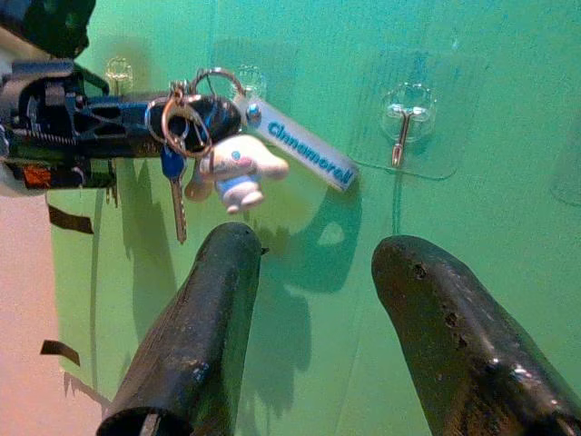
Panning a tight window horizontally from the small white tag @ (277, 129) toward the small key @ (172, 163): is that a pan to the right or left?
Left
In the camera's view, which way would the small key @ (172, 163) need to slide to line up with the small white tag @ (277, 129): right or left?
Right
